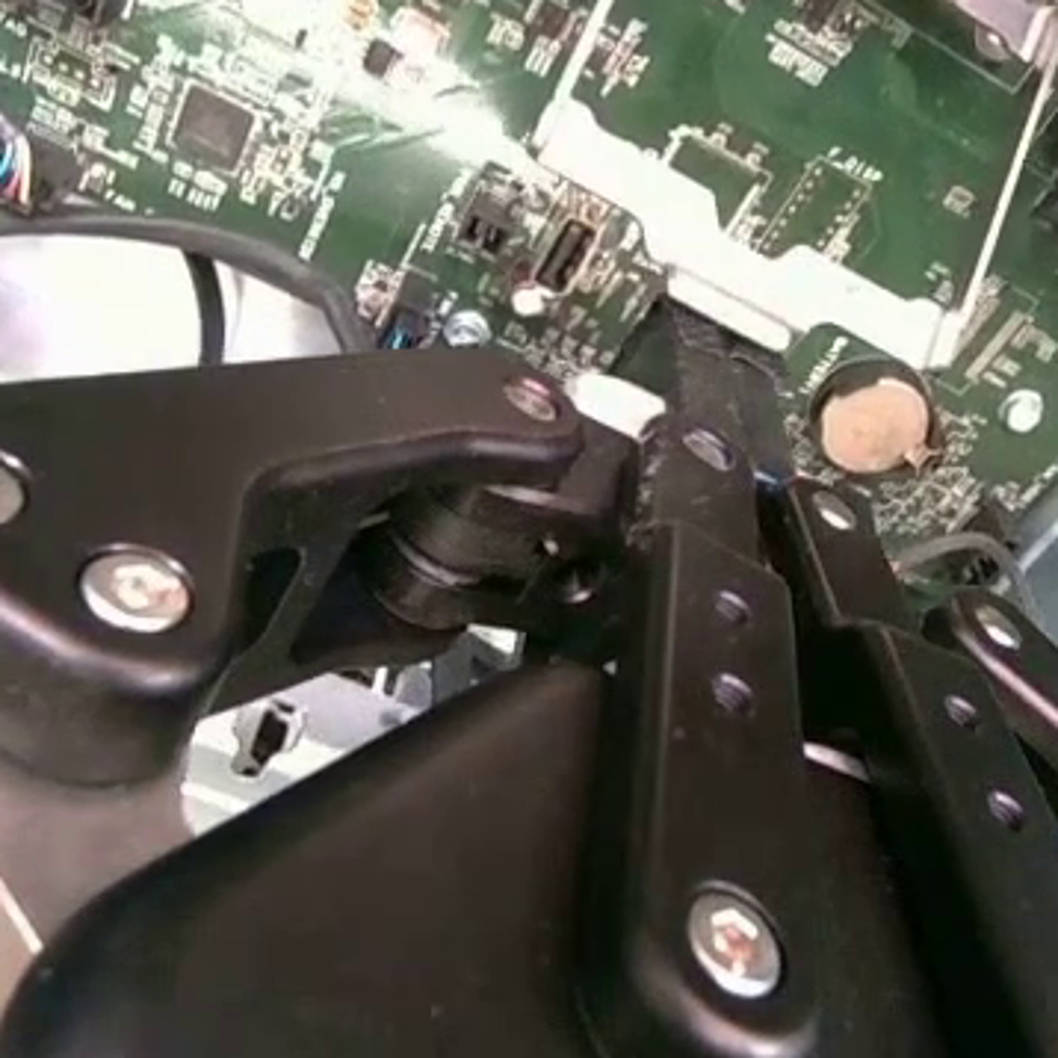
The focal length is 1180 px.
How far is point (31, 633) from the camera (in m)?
0.063
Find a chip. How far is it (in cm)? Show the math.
Location: (211, 134)
Endpoints: (180, 116), (246, 141)
Apparent size = sqrt((246 - 180)^2 + (141 - 116)^2) = 71 px
Physical size: about 1.1 cm
Distance from the camera = focal length * physical size / apparent size = 1180 * 1.1 / 71 = 18.3 cm
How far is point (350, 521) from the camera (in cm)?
9.9
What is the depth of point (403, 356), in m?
0.111
